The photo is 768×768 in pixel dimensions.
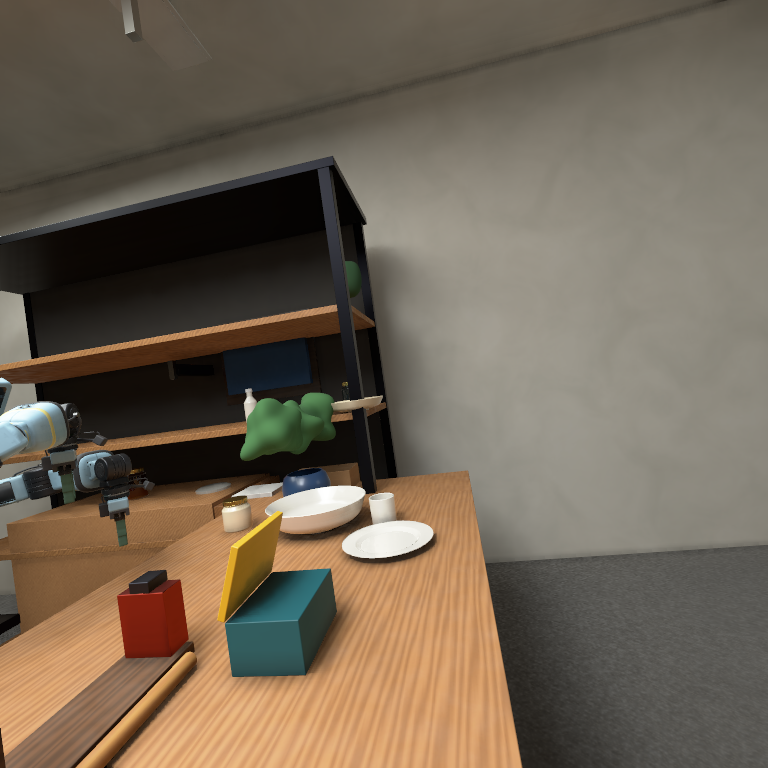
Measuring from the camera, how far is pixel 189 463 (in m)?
2.543

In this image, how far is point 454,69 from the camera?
2.527 metres

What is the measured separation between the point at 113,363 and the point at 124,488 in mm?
1476

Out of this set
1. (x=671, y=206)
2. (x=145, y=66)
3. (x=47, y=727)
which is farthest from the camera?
(x=671, y=206)

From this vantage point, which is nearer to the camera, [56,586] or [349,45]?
[56,586]

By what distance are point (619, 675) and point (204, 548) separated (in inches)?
62.54

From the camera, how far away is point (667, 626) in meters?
1.754

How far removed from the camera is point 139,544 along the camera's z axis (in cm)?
191.8

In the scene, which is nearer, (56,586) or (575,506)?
(56,586)

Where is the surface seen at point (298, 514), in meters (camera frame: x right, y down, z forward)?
(-0.310, 0.473, 1.468)

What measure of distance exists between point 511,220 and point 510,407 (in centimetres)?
116.0

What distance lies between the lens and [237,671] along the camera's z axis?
66.6cm

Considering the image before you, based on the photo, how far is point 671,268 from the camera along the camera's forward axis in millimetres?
2366

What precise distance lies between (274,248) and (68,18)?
1.318 meters

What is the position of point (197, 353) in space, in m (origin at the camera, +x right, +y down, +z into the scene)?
(-1.102, -0.180, 2.392)

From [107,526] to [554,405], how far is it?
250.3 cm

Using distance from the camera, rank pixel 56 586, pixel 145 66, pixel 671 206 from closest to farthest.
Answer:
1. pixel 56 586
2. pixel 145 66
3. pixel 671 206

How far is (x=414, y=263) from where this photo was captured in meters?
2.611

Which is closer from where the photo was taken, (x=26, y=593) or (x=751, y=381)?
(x=26, y=593)

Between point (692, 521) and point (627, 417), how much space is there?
701 millimetres

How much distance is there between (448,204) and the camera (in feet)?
8.431

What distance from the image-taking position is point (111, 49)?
2066mm

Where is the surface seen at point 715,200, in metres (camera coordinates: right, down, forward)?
(1.902, -1.053, 2.323)
